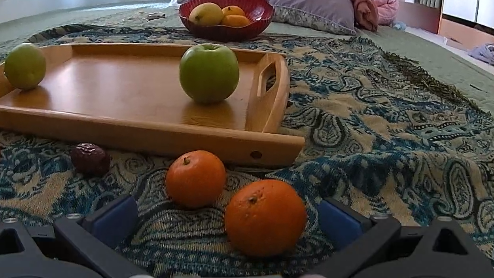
1. Quick check: width of the smaller orange at (196,178)?
3.5 centimeters
